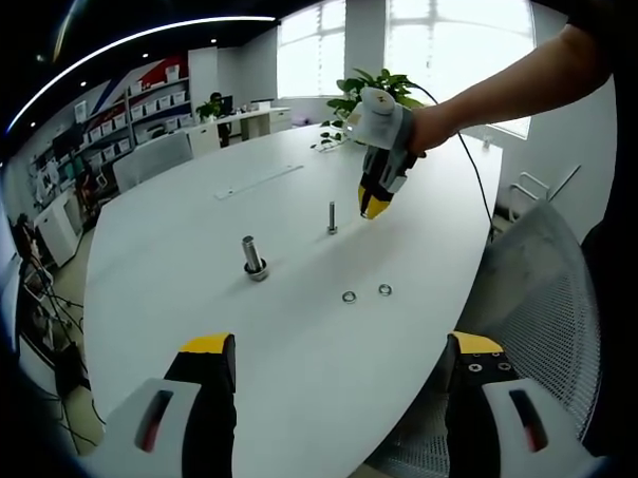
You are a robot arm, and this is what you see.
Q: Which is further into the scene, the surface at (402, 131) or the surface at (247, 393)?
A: surface at (402, 131)
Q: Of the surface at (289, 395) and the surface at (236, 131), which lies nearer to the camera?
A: surface at (289, 395)
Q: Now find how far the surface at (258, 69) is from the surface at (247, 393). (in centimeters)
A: 499.0
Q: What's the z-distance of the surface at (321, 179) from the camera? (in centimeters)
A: 60.4
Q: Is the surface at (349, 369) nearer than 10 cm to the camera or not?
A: No.
